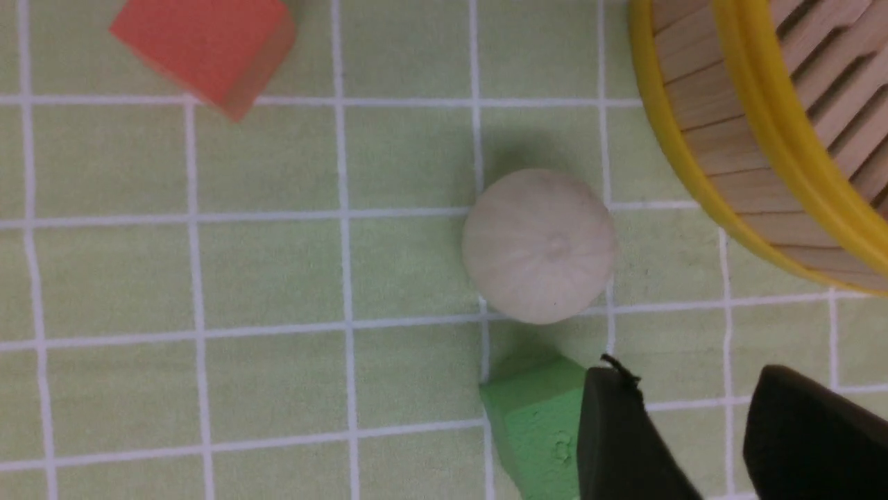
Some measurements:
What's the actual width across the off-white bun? 4.9 cm
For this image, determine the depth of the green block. 19.8 cm
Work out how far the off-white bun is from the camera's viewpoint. 19.4 cm
